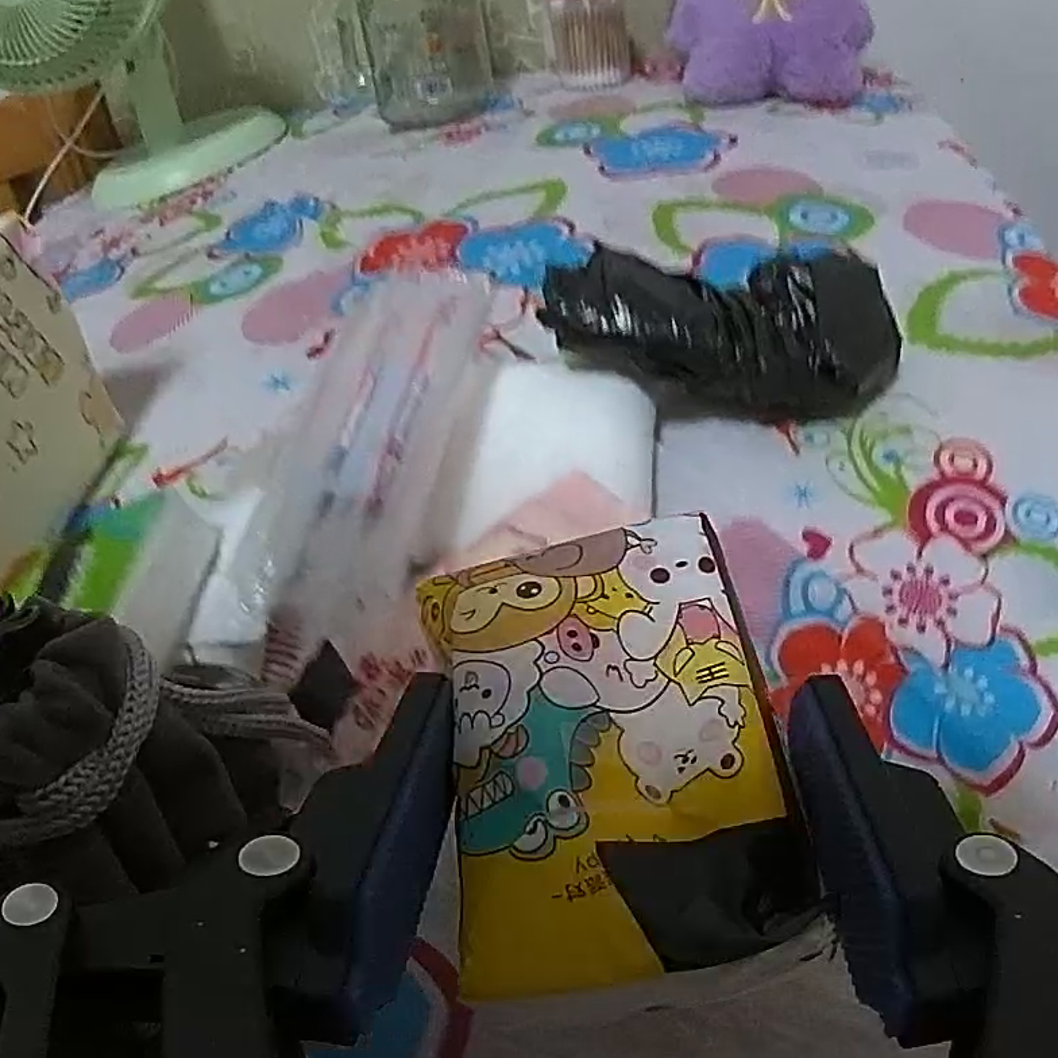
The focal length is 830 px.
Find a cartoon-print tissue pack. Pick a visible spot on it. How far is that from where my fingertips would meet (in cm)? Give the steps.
Where the fingertips would meet: at (631, 714), depth ≈ 12.9 cm
Cartoon-print tissue pack: at (628, 830), depth ≈ 9.6 cm
Forward = object depth − fingertip depth = 9.6 − 12.9 = -3.3 cm
Right of the fingertips ≈ -0.1 cm
Down from the fingertips ≈ 0.6 cm
Straight-line distance = √(forward² + right² + down²) = √((-3.3)² + (-0.1)² + 0.6²) = 3.4 cm
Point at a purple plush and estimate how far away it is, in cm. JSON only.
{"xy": [769, 14], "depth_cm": 46.2}
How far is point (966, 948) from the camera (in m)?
0.067
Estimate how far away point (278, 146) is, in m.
0.564
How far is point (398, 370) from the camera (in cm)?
20.0
